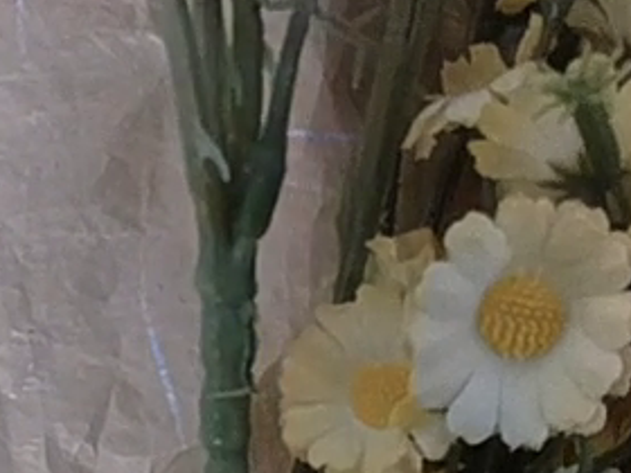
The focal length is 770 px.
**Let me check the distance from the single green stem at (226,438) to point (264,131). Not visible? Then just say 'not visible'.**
Approximately 4.2 cm

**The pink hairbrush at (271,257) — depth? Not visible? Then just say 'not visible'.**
not visible

